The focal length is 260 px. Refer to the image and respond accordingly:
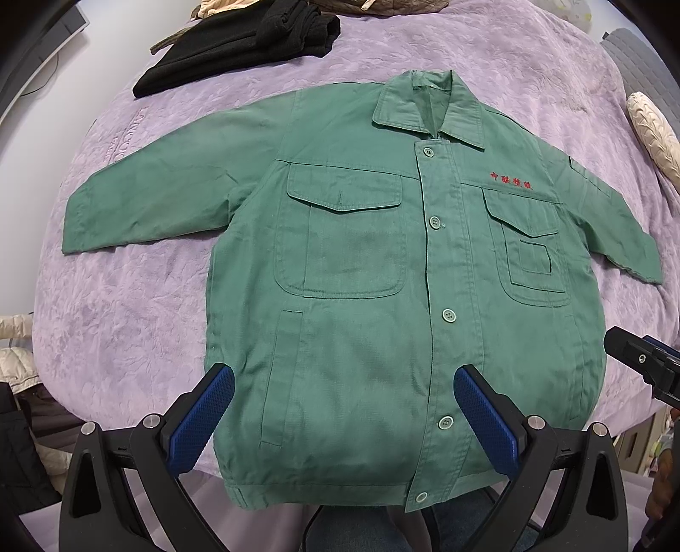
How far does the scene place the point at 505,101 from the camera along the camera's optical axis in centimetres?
33.8

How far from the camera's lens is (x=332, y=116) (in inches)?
11.72

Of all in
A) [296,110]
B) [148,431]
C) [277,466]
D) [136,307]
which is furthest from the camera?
[296,110]

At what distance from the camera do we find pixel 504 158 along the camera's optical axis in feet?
0.988

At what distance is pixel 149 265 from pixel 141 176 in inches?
6.54

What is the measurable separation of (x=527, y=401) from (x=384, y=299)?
19.5cm

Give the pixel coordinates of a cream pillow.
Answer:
(655, 131)

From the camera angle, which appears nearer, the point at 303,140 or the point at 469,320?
the point at 469,320

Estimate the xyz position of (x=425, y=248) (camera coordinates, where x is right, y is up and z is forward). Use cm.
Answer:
(8.9, 4.4, 26.8)

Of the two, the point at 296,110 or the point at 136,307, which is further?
the point at 296,110

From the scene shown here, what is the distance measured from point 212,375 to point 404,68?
0.530 meters

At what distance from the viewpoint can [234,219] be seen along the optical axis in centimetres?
25.9

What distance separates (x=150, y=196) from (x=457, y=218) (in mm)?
414

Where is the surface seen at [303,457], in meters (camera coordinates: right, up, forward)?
(-0.036, -0.159, 0.211)

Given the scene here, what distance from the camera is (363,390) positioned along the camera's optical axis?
22.3 cm

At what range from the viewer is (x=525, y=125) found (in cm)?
32.9

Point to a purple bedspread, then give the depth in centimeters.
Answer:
(140, 306), 25.7 centimeters

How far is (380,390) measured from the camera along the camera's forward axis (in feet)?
0.726

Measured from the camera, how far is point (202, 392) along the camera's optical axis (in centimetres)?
8.6

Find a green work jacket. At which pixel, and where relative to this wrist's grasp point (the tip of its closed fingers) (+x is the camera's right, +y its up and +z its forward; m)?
(365, 263), offset (0.024, 0.060, 0.131)
